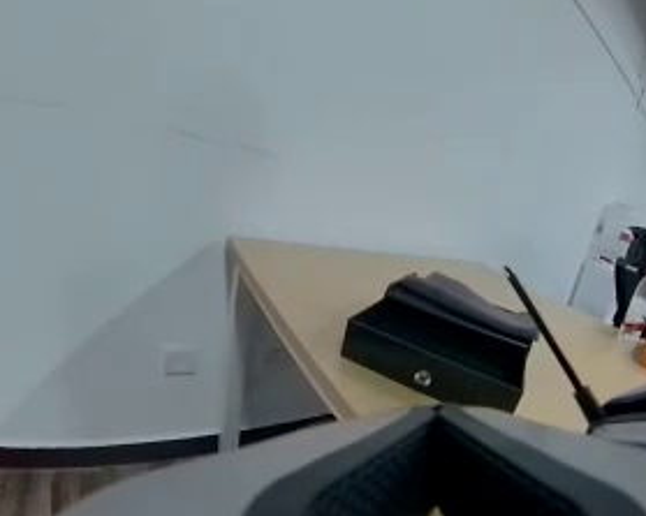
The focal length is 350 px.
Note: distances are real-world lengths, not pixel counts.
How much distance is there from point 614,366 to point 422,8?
1.108 metres

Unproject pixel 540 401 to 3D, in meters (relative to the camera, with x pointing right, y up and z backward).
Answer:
(0.300, -0.215, -0.417)

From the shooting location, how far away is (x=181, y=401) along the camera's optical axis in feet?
3.287

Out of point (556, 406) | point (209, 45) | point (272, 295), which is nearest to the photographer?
point (556, 406)

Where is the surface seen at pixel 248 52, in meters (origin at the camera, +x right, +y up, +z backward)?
(-0.193, 0.472, -0.767)

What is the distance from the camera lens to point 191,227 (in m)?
0.863

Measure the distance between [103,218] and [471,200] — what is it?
1161 millimetres

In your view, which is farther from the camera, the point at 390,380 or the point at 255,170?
the point at 255,170

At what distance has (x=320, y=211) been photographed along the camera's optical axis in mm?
992

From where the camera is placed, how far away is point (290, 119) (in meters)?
0.867

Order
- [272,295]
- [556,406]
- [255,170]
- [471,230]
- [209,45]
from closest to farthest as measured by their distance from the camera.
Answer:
[556,406] < [272,295] < [209,45] < [255,170] < [471,230]

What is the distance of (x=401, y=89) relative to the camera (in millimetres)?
956

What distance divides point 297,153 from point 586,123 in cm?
161.8

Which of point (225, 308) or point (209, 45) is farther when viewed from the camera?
point (225, 308)

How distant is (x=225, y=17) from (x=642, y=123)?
275.1 centimetres

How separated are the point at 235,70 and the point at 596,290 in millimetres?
2363

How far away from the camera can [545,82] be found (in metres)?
1.202

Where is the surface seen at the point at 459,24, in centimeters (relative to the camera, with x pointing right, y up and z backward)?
(40.6, 77.7, -94.6)

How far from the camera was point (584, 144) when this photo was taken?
148.6 centimetres

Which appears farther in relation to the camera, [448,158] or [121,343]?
[448,158]

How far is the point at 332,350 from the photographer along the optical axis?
0.481 m

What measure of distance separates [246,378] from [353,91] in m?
0.875

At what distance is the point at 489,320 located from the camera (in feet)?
1.576
